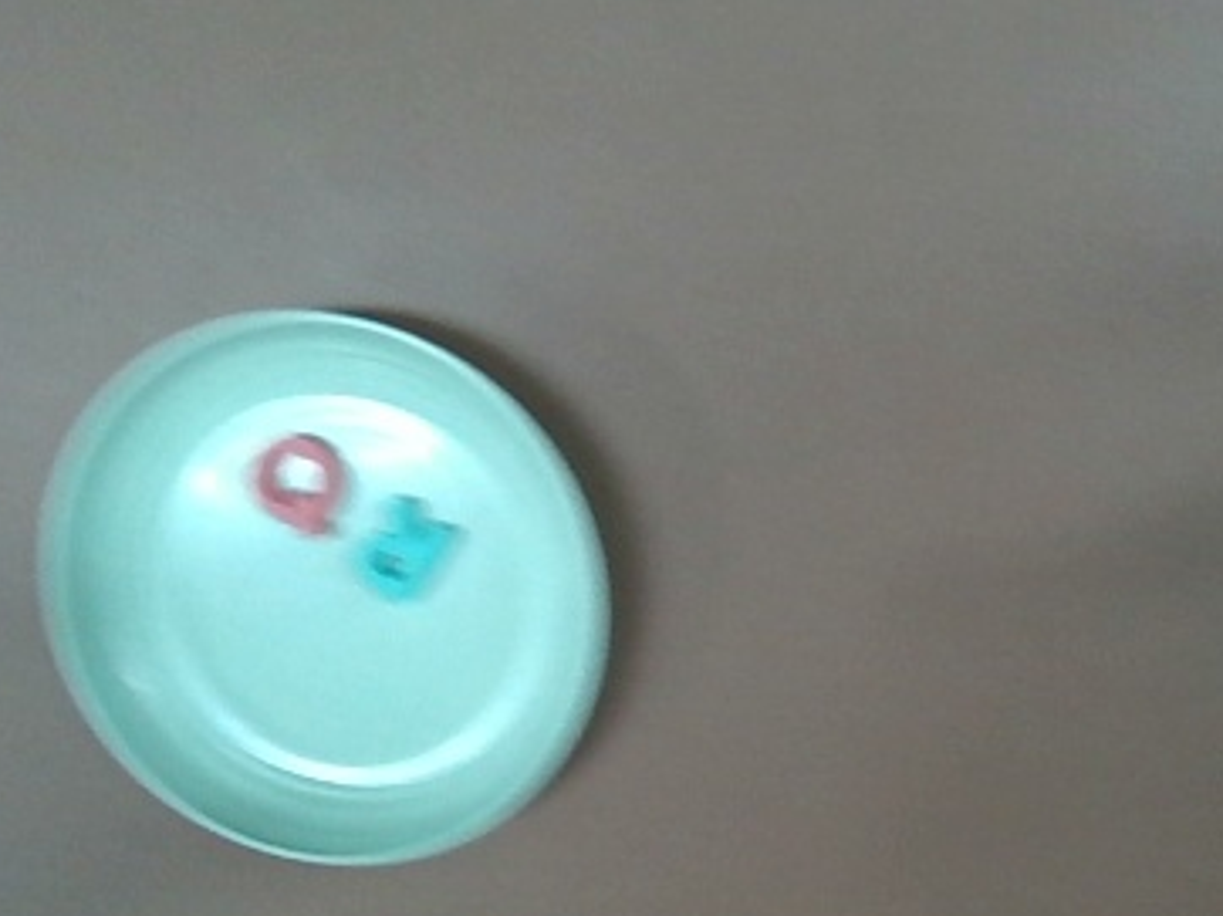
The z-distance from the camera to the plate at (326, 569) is 18.8 inches.
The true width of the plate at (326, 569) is 8.0 inches.
